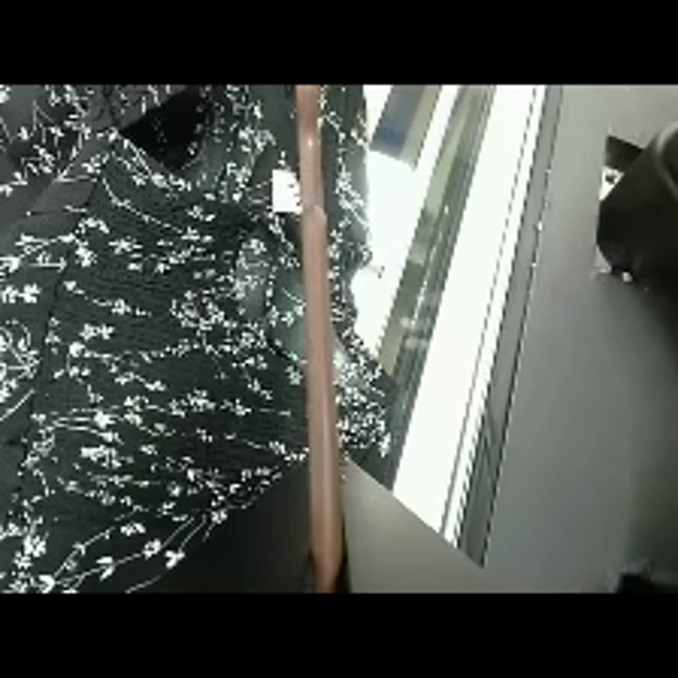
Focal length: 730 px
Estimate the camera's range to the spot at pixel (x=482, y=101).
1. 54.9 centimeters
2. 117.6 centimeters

1

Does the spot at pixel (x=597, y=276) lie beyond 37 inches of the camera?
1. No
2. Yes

1

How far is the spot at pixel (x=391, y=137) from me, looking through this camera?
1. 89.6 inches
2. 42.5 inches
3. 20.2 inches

3

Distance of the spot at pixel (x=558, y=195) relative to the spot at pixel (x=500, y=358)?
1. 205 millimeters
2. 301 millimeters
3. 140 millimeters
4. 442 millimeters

3

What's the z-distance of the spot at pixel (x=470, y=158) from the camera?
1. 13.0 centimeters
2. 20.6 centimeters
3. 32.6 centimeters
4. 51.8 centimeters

4

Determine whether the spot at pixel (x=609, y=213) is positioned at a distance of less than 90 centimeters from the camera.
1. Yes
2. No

1

